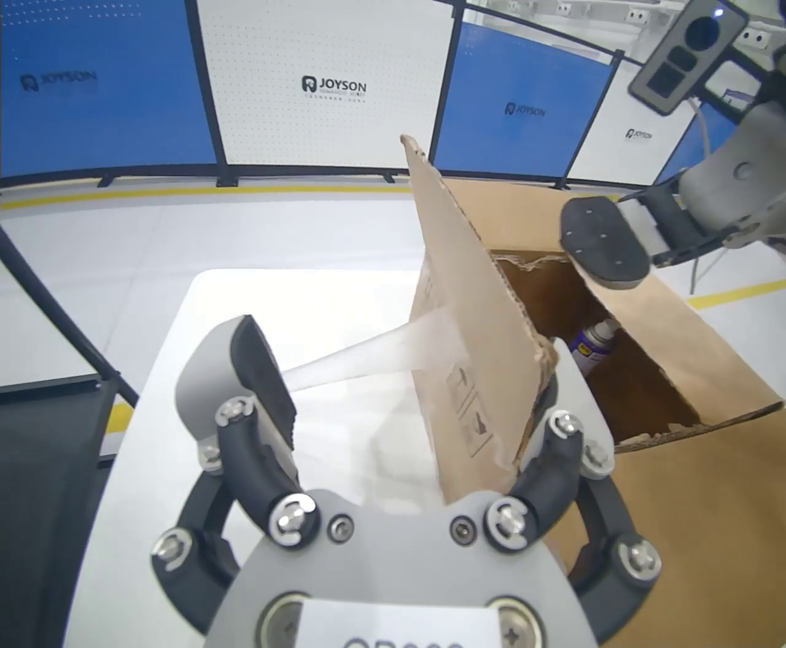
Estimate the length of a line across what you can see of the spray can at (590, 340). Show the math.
Real size ≈ 4.3 cm
Edge pixels: (580, 330), (606, 355)
Size in pixels = sqrt((606 - 580)^2 + (355 - 330)^2) = 36 px
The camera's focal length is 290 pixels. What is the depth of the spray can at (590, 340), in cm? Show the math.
Depth = focal length * real size / size in pixels = 290 * 4.3 / 36 = 34.6 cm
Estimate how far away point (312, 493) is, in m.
0.066
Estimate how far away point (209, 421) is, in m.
0.083
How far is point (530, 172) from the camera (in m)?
2.394
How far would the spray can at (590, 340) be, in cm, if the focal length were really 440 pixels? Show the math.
Depth = focal length * real size / size in pixels = 440 * 4.3 / 36 = 52.6 cm
